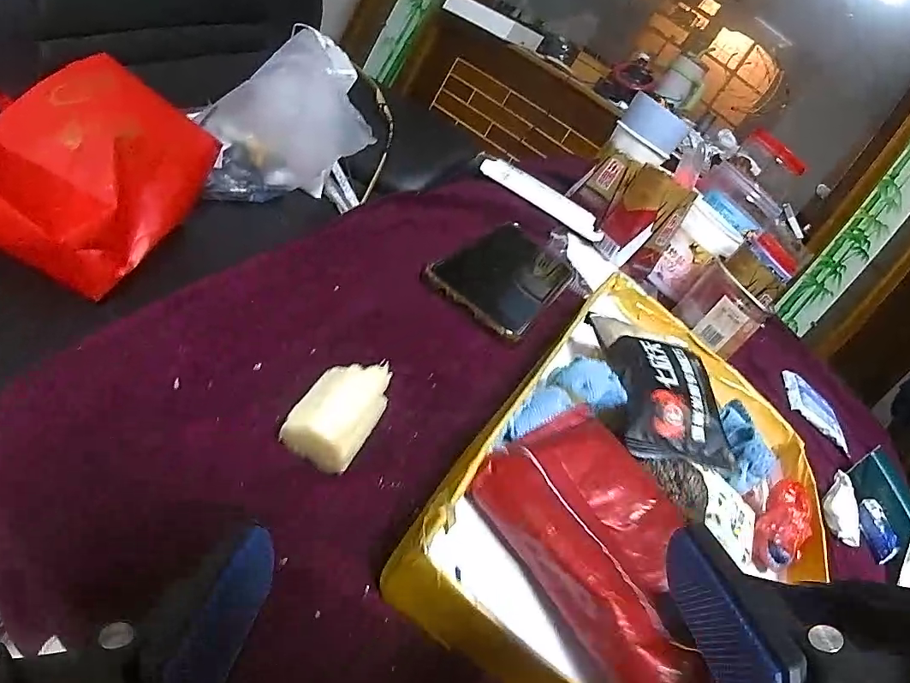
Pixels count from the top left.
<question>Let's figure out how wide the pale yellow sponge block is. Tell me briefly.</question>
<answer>Something like 2.9 centimeters.</answer>
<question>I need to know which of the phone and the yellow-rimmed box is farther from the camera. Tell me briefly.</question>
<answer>That would be the phone.</answer>
